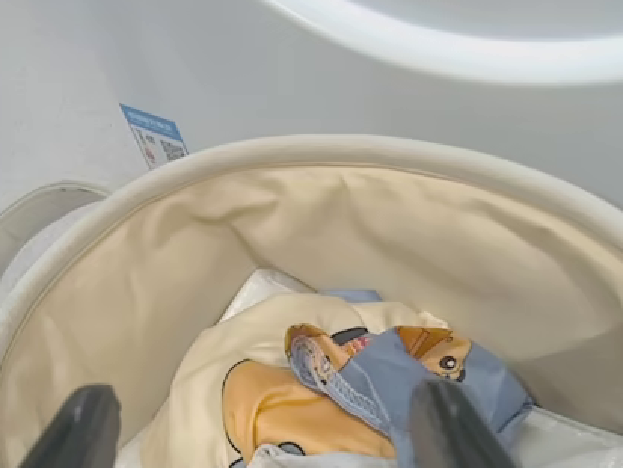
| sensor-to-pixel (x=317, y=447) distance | 0.286 m |
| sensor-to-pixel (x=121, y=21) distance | 0.510 m |
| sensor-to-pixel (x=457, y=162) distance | 0.354 m |
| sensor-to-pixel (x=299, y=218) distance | 0.413 m |
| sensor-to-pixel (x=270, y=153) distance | 0.396 m |
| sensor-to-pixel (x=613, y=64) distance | 0.311 m |
